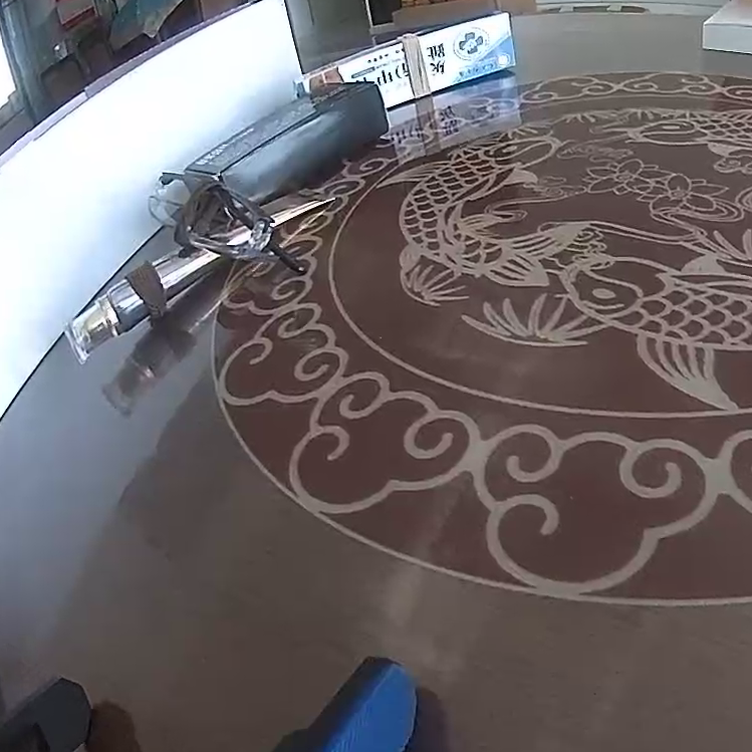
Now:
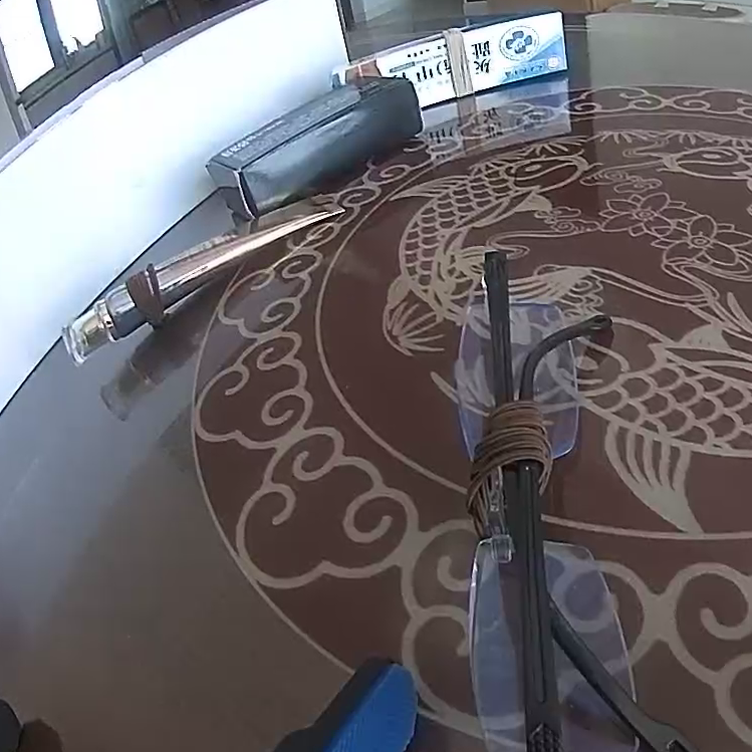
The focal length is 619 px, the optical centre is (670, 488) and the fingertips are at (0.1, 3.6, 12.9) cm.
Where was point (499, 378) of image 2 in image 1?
[528, 313]
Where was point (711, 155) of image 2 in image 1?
[670, 126]
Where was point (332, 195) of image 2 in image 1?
[317, 188]
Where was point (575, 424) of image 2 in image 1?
[607, 340]
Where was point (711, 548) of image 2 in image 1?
[748, 419]
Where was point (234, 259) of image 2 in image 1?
[231, 251]
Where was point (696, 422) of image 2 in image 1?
[712, 328]
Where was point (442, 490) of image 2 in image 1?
[496, 405]
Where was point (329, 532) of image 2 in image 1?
[391, 456]
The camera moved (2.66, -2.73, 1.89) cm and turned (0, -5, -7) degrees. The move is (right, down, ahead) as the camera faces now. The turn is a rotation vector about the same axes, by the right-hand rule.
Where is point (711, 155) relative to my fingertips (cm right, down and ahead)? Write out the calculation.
Same point in image 1: (670, 126)
Lens distortion: large, but it has little effect on this depth
Without the rotation = (670, 126) rotated by (0, 5, 7) degrees = (769, 130)
Disparity in x = 769 - 711 = 58 px
Pixels from centre = 769 - 670 = 99 px
Depth = (focal length * move right - pixels from centre * move ahead) / disparity = (619 * 2.66 - 99 * 1.89) / 58 = (1646.54 - 187.11) / 58 = 1459.43 / 58 = 25.2 cm
Right of the camera: about 1.8 cm
Down from the camera: about -15.1 cm
Offset = (right, down, depth) - fingertips = (1.8, -15.1, 25.2) - (0.1, 3.6, 12.9) = (1.7, -18.7, 12.3) cm
Between the fingers? no
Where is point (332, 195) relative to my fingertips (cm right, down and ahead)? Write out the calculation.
Same point in image 1: (317, 188)
Lens distortion: large, but it has little effect on this depth
Without the rotation = (317, 188) rotated by (0, 5, 7) degrees = (422, 165)
Disparity in x = 422 - 332 = 90 px
Pixels from centre = 422 - 670 = -248 px
Depth = (focal length * move right - pixels from centre * move ahead) / disparity = (619 * 2.66 - (-248) * 1.89) / 90 = (1646.54 - (-468.72)) / 90 = 2115.26 / 90 = 23.5 cm
Right of the camera: about -15.8 cm
Down from the camera: about -13.7 cm
Offset = (right, down, depth) - fingertips = (-15.8, -13.7, 23.5) - (0.1, 3.6, 12.9) = (-15.9, -17.3, 10.6) cm
Between the fingers? no
